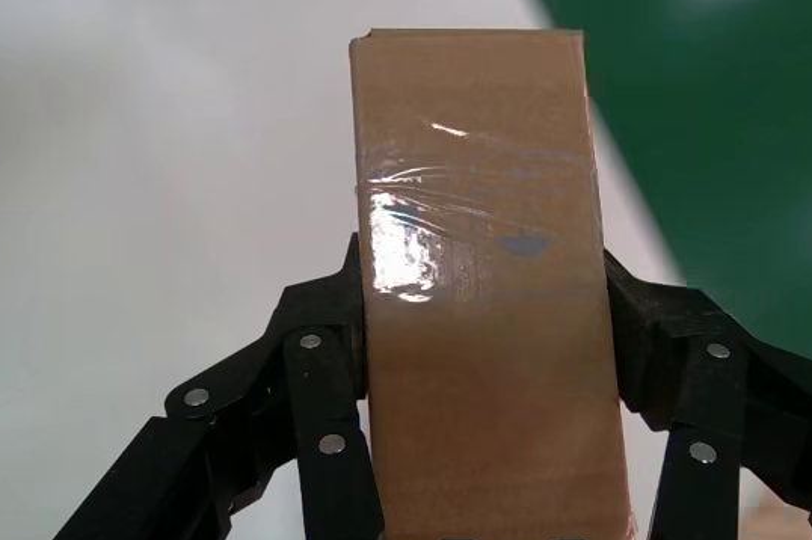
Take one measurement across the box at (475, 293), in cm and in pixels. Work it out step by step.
True size ~ 5.2 cm
Edge pixels: (366, 301), (604, 285)
Size in pixels = sqrt((604 - 366)**2 + (301 - 285)**2) = 239 px
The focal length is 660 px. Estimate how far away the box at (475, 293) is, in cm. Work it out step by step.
Depth = focal length * true size / size in pixels = 660 * 5.2 / 239 = 14.4 cm
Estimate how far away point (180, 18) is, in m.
0.601
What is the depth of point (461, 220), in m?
0.143
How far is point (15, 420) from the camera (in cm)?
47.1
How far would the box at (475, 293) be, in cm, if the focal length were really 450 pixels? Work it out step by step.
Depth = focal length * true size / size in pixels = 450 * 5.2 / 239 = 9.8 cm
